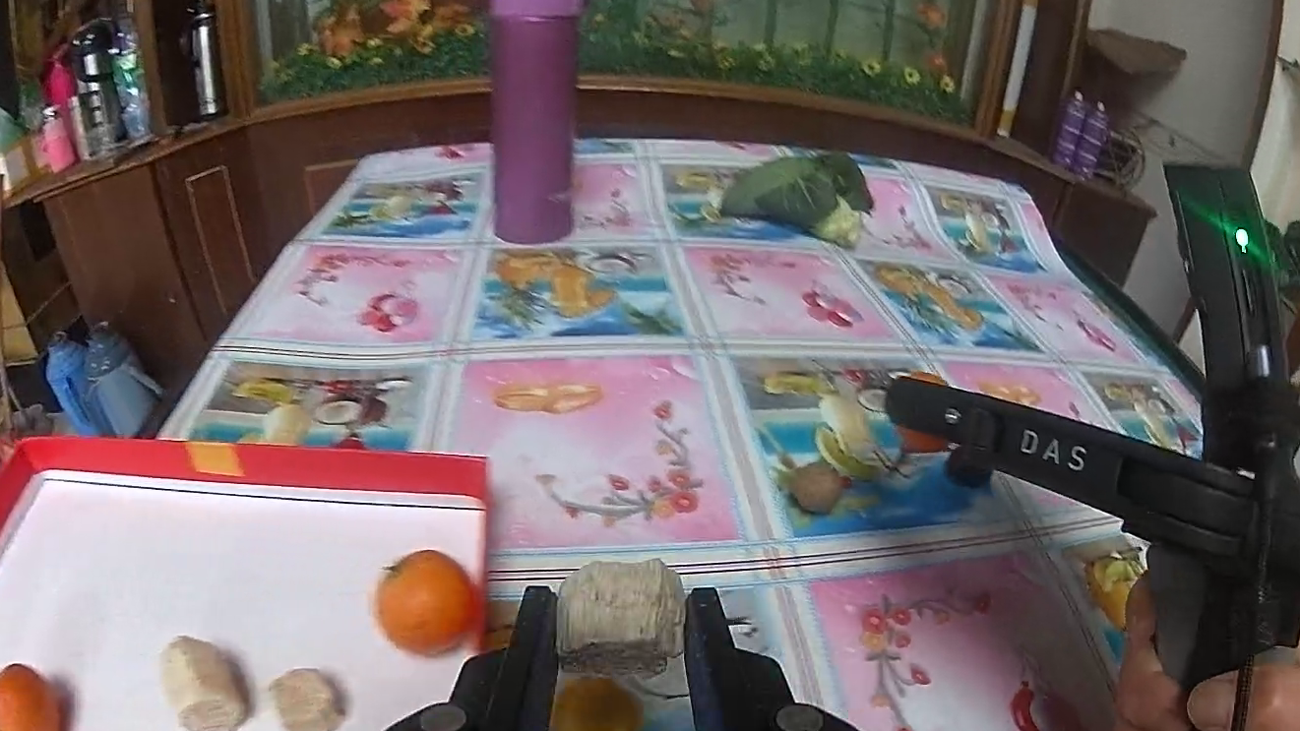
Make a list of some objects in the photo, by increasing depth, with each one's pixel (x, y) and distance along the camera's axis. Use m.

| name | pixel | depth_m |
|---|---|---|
| brown round nut | [815, 487] | 0.261 |
| green leafy vegetable | [795, 192] | 0.473 |
| small purple bottle | [1096, 128] | 1.020 |
| small purple bottle | [1075, 111] | 1.039 |
| blue plastic kettle | [119, 392] | 1.132 |

